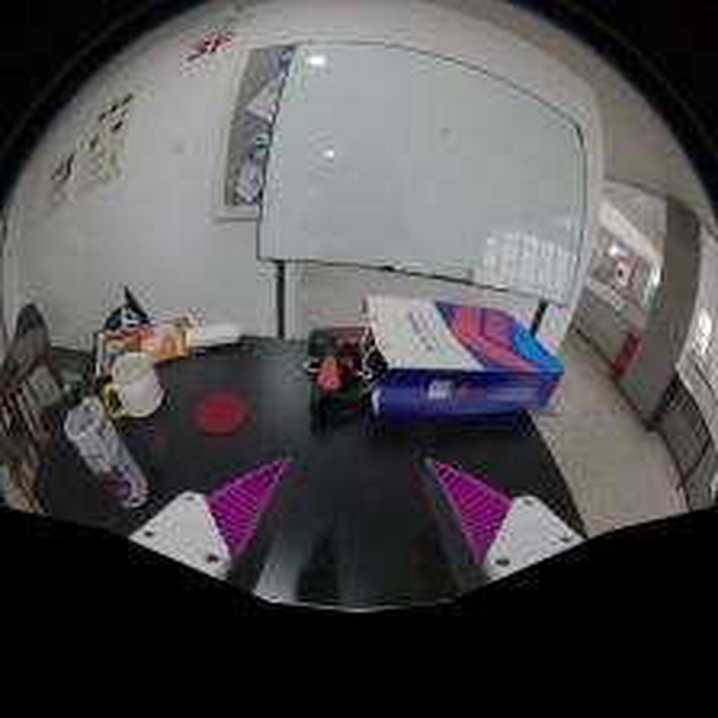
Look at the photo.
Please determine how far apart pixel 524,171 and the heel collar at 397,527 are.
Not in this picture.
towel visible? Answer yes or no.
No.
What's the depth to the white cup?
33.8 cm.
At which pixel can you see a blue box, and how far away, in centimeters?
469,354, 49.6 cm
